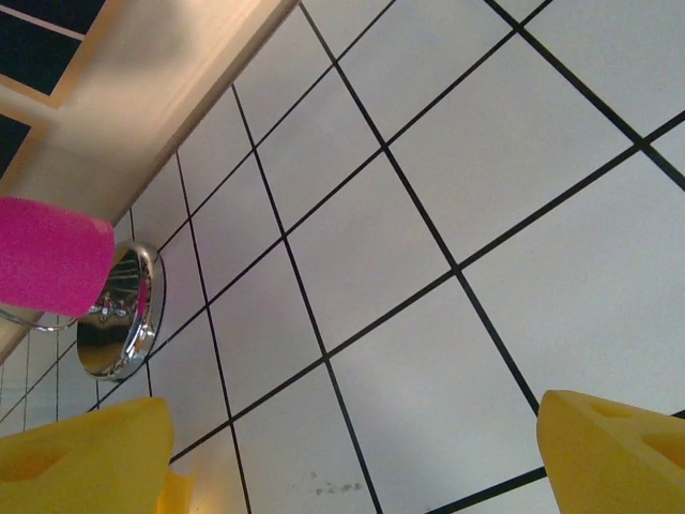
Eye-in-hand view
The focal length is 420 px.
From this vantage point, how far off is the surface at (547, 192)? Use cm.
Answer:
It's about 20.6 cm away.
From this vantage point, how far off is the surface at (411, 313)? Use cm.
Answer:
It's about 23.7 cm away.
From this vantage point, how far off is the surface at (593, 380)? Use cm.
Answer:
It's about 17.6 cm away.
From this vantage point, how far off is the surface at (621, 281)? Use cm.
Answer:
It's about 17.8 cm away.
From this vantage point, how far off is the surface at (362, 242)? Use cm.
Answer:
It's about 27.0 cm away.
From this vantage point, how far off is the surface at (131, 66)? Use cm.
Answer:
It's about 41.4 cm away.
